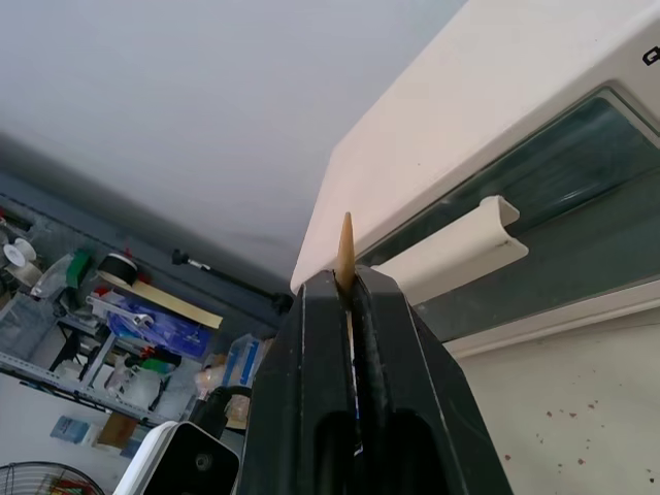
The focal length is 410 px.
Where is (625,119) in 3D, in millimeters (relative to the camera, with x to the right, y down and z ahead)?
(135, -57, 181)

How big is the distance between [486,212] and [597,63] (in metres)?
0.074

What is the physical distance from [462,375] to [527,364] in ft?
1.043

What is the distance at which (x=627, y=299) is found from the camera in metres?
0.258

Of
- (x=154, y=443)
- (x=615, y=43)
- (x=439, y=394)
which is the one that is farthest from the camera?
(x=154, y=443)

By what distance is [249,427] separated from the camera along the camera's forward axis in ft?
0.190

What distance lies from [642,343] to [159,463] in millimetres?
298

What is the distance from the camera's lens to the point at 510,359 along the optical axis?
0.352 meters

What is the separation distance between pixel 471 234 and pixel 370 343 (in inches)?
6.04

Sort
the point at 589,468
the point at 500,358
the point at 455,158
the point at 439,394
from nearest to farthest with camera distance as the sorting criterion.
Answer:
the point at 439,394 → the point at 455,158 → the point at 589,468 → the point at 500,358

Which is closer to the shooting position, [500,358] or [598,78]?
[598,78]

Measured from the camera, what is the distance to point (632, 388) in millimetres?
260

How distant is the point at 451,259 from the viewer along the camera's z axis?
21.9 centimetres

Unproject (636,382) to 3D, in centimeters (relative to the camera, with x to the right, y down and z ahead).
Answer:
(20.1, 8.7, 26.0)

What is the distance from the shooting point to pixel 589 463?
26.1cm

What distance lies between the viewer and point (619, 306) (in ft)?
0.867

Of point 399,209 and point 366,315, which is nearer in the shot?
point 366,315

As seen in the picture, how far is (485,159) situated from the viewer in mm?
205

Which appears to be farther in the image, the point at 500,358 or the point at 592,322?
the point at 500,358

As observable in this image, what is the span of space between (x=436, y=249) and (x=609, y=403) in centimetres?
16.9

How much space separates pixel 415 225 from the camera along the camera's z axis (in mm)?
252

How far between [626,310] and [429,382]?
27.2 centimetres

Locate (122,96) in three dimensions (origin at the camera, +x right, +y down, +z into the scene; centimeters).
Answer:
(-41.9, -31.4, 85.2)
